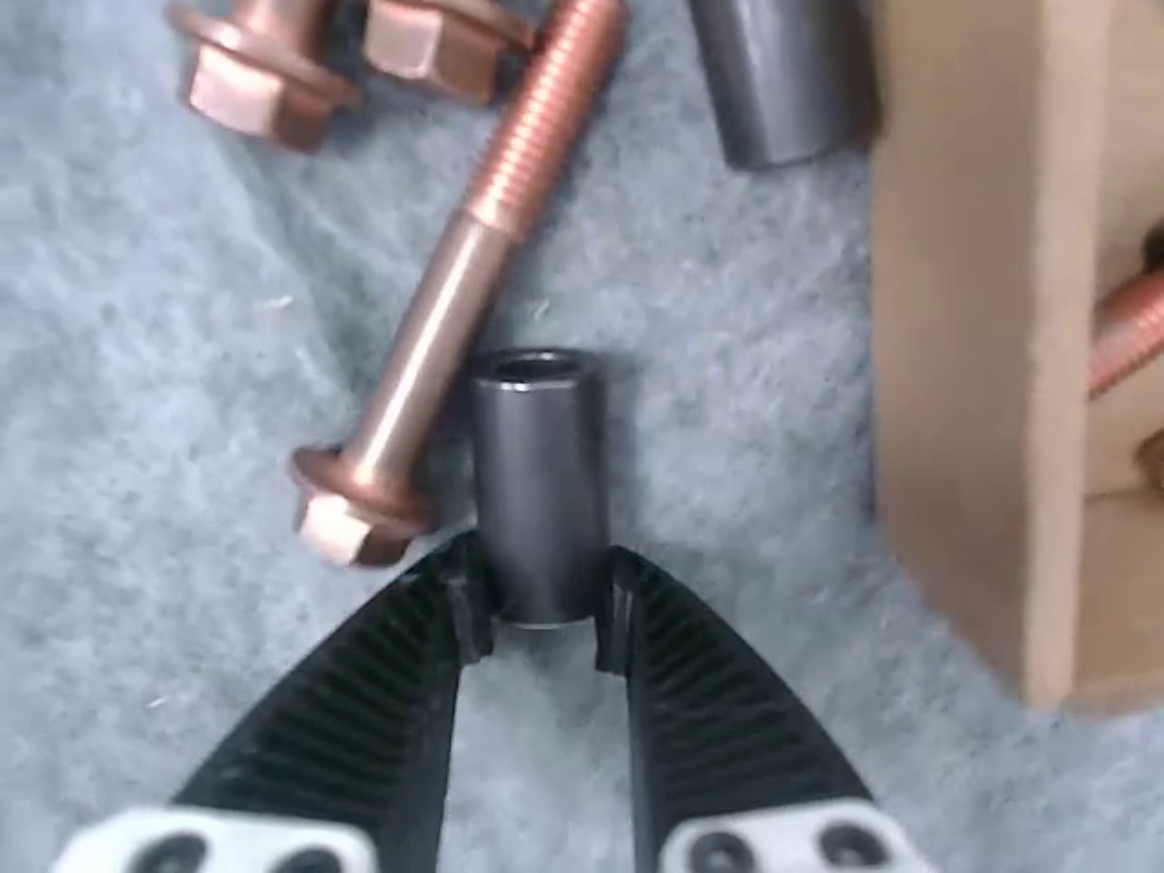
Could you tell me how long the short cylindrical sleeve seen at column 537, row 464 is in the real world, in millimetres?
approx. 39mm
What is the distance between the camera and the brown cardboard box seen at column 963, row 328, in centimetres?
approx. 8.8cm
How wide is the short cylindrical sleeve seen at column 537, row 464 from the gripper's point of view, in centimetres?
approx. 1.8cm
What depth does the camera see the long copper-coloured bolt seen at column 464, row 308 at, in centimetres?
approx. 10.3cm
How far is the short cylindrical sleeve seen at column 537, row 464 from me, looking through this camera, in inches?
approx. 4.1in
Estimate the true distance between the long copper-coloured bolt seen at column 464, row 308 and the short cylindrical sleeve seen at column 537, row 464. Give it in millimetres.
approx. 22mm
